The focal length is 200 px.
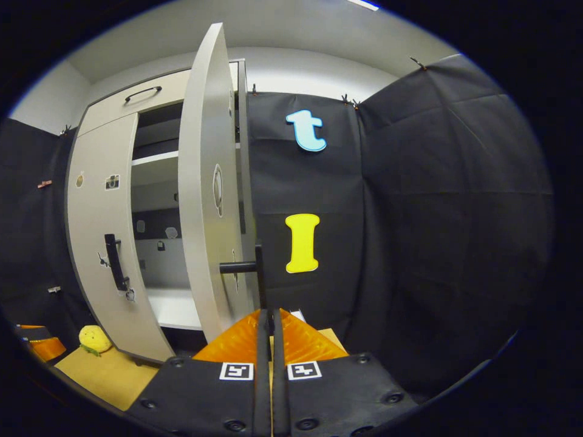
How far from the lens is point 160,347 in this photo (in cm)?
32.5

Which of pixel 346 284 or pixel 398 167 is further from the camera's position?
pixel 346 284

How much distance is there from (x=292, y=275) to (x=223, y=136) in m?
0.805

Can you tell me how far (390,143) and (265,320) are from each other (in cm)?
96.0

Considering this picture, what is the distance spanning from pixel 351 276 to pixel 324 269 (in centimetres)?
18.2

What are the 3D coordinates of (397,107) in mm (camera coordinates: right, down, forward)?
(526, -594, 675)

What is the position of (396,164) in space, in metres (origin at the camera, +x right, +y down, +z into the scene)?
(0.482, -0.277, 0.759)

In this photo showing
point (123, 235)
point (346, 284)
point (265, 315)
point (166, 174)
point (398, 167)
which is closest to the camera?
point (265, 315)

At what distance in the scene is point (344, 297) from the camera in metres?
0.968

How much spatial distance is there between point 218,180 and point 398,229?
0.824 metres

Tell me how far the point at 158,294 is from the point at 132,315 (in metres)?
0.219

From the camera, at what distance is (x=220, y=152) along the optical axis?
173mm

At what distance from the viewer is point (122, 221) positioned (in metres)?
0.295

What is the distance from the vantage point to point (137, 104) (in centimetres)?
27.8

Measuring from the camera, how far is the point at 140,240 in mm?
552

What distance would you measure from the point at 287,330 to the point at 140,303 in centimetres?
43.4

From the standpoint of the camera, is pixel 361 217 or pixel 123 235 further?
pixel 361 217

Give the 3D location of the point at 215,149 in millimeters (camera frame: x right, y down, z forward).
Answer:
(-63, -68, 147)

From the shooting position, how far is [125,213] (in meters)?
0.297

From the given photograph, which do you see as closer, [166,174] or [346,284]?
[166,174]

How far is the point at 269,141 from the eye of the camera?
2.719 ft

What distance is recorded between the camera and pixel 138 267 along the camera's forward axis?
12.59 inches

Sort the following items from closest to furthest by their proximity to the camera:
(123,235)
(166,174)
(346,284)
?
(123,235) < (166,174) < (346,284)
